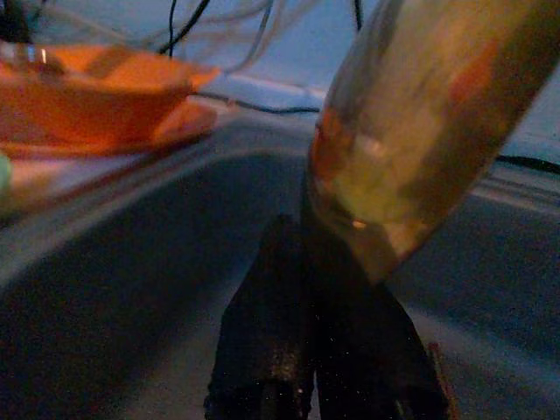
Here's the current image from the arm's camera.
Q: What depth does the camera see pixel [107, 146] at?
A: 27.0 cm.
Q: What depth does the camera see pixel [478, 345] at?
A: 36.2 cm.
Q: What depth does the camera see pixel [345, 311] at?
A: 6.4 cm.
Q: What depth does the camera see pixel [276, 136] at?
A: 38.5 cm.
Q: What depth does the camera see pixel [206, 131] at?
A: 36.0 cm.
